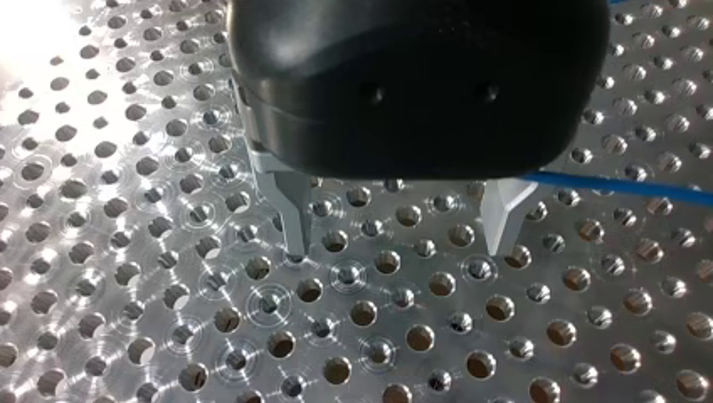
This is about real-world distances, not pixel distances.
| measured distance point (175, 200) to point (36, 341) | 2.5 inches |
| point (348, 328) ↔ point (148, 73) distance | 5.6 inches |
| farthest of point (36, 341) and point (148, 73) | point (148, 73) |
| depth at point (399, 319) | 6.6 inches |
